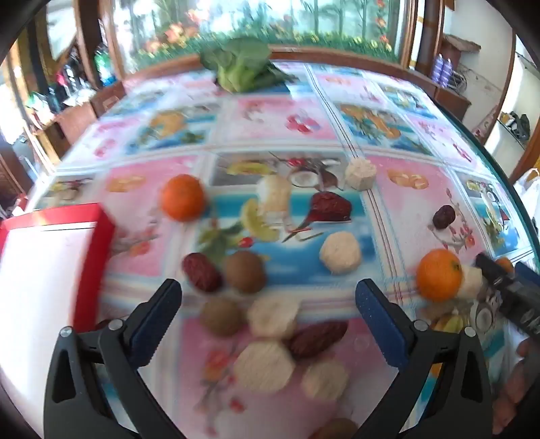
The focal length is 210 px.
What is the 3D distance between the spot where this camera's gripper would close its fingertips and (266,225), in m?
0.034

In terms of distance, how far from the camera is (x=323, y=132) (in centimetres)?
21.1

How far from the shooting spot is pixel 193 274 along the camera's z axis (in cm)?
10.8

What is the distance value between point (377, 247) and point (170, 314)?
5.22 inches

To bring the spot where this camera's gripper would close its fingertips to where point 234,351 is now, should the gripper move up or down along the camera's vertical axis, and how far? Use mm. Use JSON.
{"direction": "down", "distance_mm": 32}

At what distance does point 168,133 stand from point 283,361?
268mm

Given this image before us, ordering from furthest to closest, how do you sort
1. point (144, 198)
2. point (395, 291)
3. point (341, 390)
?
point (144, 198) → point (395, 291) → point (341, 390)

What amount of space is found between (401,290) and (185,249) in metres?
0.145

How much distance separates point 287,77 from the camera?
281 mm

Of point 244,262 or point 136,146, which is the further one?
point 136,146

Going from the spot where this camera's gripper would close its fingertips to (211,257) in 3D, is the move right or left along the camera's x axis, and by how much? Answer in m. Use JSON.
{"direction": "left", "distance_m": 0.035}

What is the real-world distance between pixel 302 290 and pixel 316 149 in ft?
0.453

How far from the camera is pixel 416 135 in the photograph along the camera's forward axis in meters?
0.226

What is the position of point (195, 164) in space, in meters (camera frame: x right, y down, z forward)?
(-0.068, -0.054, 0.183)

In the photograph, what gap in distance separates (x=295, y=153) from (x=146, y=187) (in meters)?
0.144

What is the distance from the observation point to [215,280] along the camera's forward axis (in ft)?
0.355

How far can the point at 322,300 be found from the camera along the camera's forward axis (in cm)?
10.8

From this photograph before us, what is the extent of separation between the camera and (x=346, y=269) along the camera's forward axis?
0.367 feet

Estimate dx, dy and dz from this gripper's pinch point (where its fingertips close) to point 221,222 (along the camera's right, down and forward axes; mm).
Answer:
(-32, -35, 12)

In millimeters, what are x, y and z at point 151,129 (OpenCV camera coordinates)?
(-168, -133, 243)

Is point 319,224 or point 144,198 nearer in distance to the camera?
point 319,224

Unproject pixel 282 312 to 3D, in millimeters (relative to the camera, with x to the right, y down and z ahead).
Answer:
(7, 42, 90)

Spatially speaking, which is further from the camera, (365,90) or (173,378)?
(365,90)

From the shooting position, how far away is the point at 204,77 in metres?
0.394

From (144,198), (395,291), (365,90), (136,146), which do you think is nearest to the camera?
(395,291)

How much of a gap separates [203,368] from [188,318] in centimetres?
3.0

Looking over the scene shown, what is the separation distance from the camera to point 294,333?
90 millimetres
